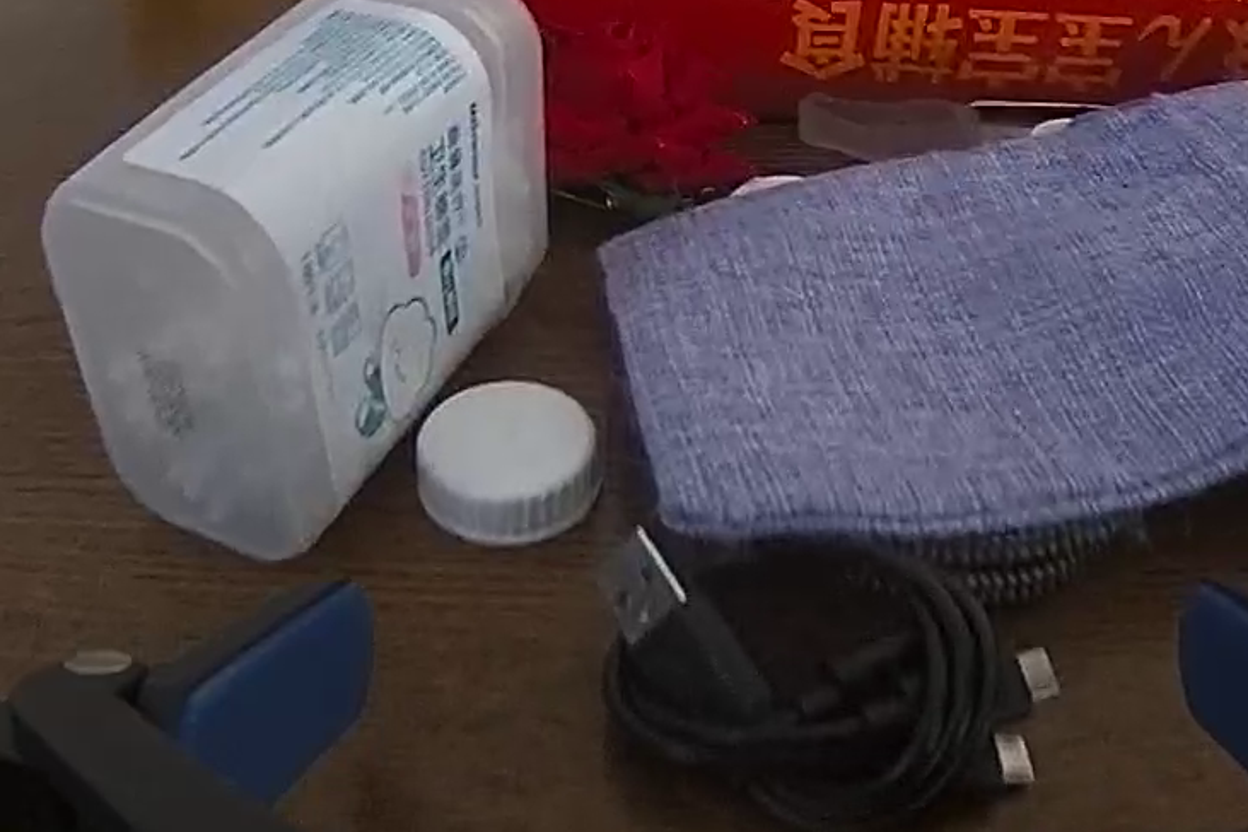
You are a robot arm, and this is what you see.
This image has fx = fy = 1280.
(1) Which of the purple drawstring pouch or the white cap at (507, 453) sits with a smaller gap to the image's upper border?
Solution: the purple drawstring pouch
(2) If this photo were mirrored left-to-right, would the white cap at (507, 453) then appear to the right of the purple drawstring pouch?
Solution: yes
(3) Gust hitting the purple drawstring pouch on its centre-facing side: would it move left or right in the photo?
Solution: right
